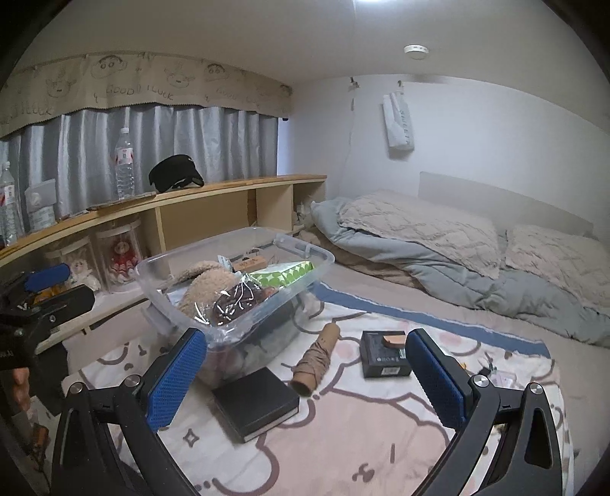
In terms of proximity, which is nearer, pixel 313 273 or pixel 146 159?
pixel 313 273

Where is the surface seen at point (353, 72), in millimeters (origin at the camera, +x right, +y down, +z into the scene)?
(263, -1064, 979)

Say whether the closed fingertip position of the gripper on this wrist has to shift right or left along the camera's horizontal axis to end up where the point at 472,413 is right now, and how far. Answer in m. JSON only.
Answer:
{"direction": "right", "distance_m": 0.050}

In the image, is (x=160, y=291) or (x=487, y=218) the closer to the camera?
(x=160, y=291)

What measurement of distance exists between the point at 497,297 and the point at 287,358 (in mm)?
703

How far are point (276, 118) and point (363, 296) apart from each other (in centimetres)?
121.7

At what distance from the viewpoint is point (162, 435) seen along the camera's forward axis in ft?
0.81

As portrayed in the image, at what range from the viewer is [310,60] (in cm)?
87.6

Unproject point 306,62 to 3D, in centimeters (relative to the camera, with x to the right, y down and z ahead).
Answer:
(-0.3, -103.6, 89.1)

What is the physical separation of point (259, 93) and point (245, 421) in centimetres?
145.3

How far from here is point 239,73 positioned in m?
0.92

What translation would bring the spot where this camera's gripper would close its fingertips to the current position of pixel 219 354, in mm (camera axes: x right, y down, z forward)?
(-135, 104, 194)

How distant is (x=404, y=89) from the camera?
925 millimetres

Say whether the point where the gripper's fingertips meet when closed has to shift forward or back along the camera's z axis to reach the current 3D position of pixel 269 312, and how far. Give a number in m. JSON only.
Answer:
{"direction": "forward", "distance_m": 0.211}

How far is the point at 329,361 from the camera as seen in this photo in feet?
1.46

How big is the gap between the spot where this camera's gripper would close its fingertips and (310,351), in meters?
0.35

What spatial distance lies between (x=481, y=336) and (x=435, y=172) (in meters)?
0.88

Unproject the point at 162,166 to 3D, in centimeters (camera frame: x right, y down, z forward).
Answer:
(-48.0, -32.0, 63.0)

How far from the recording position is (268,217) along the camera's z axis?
4.123 feet

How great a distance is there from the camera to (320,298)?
0.66 metres

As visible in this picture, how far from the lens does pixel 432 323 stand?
0.55 m

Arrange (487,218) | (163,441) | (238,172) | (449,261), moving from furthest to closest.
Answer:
(238,172), (487,218), (449,261), (163,441)

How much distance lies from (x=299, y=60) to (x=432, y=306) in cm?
127.3

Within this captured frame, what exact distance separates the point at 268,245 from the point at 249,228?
0.07 meters

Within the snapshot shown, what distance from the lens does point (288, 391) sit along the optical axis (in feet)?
1.13

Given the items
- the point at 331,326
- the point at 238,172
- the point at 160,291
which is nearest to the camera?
the point at 160,291

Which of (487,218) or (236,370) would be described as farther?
(487,218)
